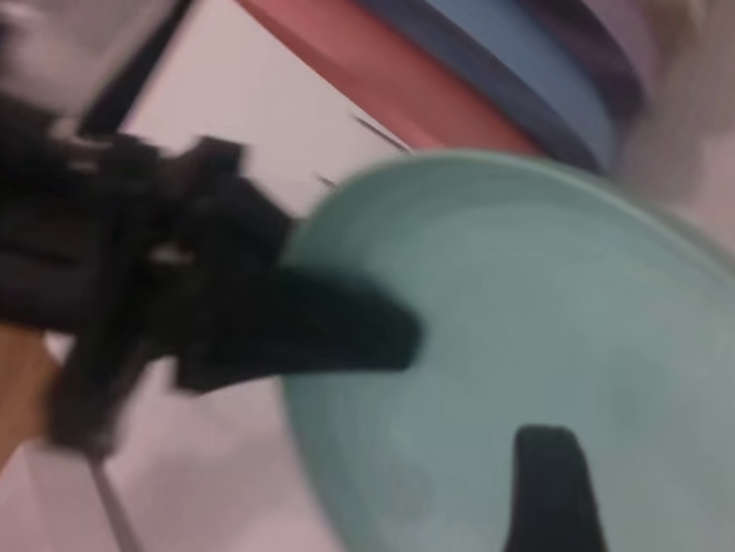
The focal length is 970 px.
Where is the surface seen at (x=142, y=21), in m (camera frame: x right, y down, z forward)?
(-0.372, -0.422, 1.607)

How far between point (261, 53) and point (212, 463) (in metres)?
0.341

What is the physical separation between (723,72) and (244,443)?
1.177 ft

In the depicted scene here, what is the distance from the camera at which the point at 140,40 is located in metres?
1.607

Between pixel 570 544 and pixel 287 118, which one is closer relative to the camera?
pixel 570 544

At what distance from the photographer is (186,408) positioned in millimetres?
678

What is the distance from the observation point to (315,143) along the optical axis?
0.687 m

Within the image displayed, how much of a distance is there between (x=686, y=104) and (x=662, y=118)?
0.013 metres

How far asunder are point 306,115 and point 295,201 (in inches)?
2.82

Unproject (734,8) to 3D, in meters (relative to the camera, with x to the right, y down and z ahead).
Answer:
(0.178, -0.130, 0.469)

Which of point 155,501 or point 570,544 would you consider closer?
point 570,544

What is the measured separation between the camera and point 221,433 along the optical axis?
25.20 inches

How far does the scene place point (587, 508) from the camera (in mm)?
102

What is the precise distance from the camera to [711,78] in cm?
46.4

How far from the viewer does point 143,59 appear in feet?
5.297

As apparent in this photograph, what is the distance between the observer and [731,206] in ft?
1.414
